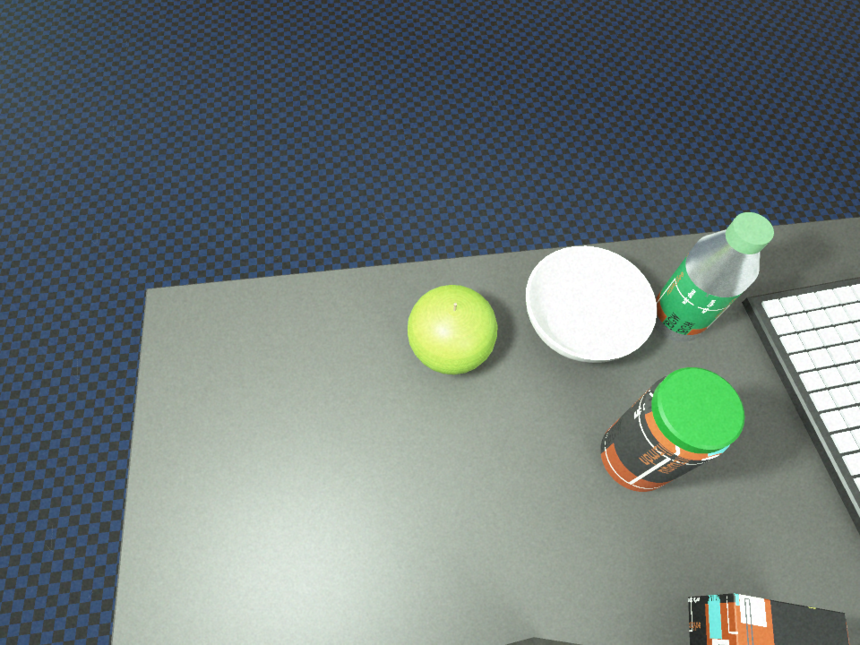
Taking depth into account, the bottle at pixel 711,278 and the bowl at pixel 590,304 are 4.9 inches apart.
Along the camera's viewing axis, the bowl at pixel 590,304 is 22.5 inches out.
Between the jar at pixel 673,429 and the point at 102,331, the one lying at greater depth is the point at 102,331.
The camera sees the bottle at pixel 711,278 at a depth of 18.5 inches.
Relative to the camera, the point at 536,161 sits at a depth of 68.9 inches.
